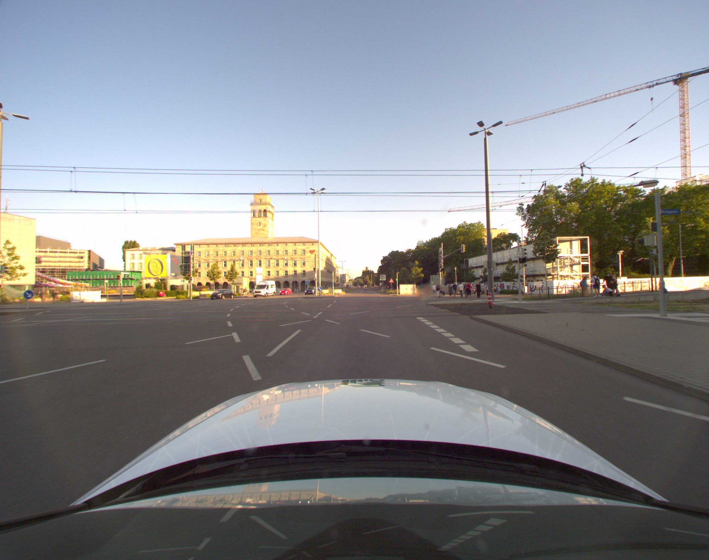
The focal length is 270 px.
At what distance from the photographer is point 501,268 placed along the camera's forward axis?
56567mm

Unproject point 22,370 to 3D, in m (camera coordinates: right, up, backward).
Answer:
(-6.22, -1.68, -4.90)

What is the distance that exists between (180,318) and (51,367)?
7757 millimetres

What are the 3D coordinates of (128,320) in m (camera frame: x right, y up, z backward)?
(-10.72, -1.90, -12.31)

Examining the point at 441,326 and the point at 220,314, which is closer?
the point at 441,326

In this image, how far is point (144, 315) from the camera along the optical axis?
46.7ft

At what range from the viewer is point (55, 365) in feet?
16.6

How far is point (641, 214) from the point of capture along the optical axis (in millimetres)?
48068

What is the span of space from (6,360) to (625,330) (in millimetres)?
14048

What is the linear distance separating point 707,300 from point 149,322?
31.8m

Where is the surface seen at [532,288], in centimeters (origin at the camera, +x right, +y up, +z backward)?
(2868, -170, -4408)

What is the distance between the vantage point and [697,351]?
4.74 m

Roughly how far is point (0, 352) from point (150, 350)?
3636 millimetres

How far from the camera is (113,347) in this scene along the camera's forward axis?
6.59 m

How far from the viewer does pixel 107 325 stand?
34.1 ft

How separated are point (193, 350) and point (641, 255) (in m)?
33.8

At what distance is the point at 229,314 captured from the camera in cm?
1425

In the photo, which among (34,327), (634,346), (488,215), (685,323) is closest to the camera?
(634,346)

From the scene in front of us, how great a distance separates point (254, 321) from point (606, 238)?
6566cm

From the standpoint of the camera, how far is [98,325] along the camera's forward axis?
10496mm

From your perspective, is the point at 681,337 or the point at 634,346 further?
the point at 681,337

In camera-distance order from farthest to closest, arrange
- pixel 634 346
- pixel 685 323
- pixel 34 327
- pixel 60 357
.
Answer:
pixel 34 327, pixel 685 323, pixel 60 357, pixel 634 346

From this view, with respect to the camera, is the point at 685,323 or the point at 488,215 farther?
the point at 488,215
